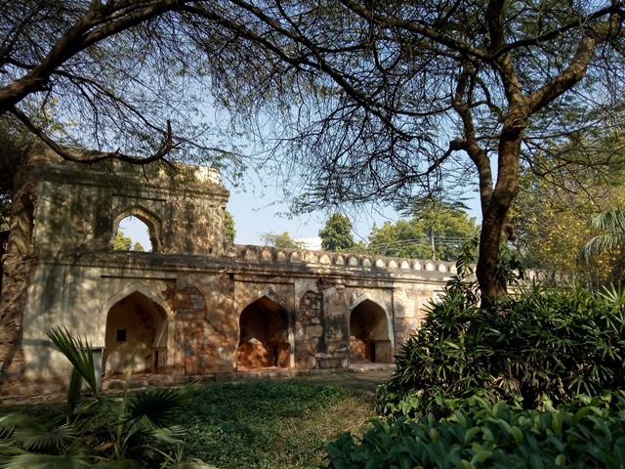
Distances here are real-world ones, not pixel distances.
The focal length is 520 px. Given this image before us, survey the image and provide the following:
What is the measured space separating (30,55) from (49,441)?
4.00 meters

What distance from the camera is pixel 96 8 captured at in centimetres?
381

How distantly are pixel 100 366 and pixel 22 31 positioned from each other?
17.8 feet

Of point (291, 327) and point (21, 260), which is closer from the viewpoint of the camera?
point (21, 260)

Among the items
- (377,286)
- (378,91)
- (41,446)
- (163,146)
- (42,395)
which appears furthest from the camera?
(377,286)

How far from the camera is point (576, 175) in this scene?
718 cm

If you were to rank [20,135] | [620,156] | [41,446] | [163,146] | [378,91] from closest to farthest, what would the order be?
1. [41,446]
2. [378,91]
3. [163,146]
4. [620,156]
5. [20,135]

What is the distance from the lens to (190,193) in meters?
10.6

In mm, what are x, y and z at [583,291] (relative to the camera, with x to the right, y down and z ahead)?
(2404, 507, 4594)

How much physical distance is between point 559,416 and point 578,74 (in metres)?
3.90

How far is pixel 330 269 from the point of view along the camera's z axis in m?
12.3

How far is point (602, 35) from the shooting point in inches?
158

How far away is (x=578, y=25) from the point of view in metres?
3.52

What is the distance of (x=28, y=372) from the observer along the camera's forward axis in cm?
883

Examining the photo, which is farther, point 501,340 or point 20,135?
point 20,135

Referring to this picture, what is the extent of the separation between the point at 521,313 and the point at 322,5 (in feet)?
10.2

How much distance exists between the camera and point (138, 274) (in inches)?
396

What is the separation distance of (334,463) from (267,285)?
31.4 ft

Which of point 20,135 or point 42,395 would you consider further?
point 20,135

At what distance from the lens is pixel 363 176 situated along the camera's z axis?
559 centimetres

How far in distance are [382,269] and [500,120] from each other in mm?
7320

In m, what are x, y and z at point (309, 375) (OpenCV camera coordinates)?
(-0.07, 3.07, 11.27)

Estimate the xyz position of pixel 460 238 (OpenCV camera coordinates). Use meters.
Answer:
(7.62, 0.23, 26.67)
